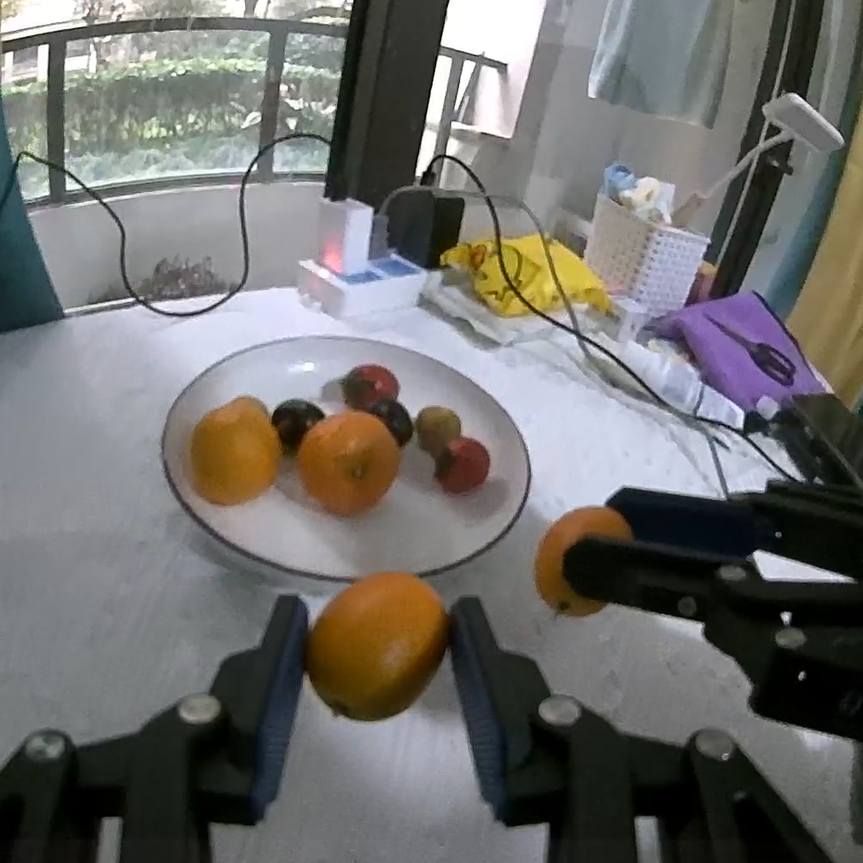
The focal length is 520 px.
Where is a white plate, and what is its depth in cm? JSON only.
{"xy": [497, 521], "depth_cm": 22.6}
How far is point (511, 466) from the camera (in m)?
0.25
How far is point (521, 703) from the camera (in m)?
0.08
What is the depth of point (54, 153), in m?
1.23
